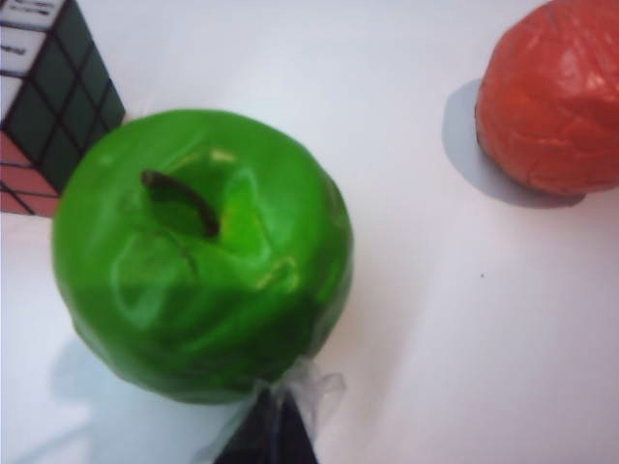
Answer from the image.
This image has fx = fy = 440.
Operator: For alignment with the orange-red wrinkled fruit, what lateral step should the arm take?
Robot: 0.086 meters right to line up with the orange-red wrinkled fruit.
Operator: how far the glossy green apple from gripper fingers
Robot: 0.037 meters.
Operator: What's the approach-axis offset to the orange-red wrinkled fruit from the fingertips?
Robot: Close to 0.085 meters.
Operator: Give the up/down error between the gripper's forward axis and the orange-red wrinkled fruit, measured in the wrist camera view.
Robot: Just 0.048 meters up.
